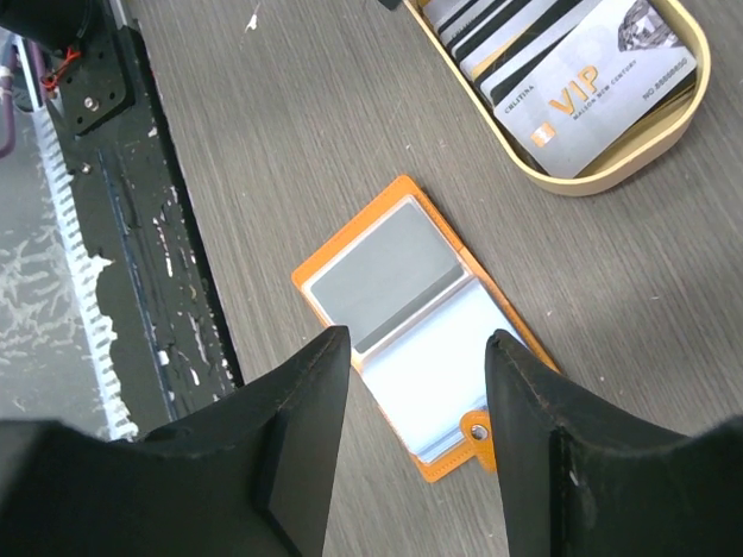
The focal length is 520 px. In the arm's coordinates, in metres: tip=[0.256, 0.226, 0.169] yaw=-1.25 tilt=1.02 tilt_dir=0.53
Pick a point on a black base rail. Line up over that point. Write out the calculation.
Black base rail: pixel (106, 129)
Where the gripper would land: (507, 338)
Offset right in the image ≈ -0.331 m
Offset up in the image ≈ 0.173 m
Image right, in the arm's axes = (cos(yaw), sin(yaw)) = (cos(-1.25), sin(-1.25)) = (0.315, -0.949)
Image up, in the arm's axes = (-sin(yaw), cos(yaw)) = (0.949, 0.315)
Move = offset right × image right + offset up × image up = -0.331 × (0.315, -0.949) + 0.173 × (0.949, 0.315) = (0.060, 0.369) m
Goal = tip + move = (0.256, 0.226) + (0.060, 0.369) = (0.316, 0.595) m
Length of the move = √(0.060² + 0.369²) = 0.374 m
Lined up already (within 0.02 m)? 0.374 ≥ 0.02, so no
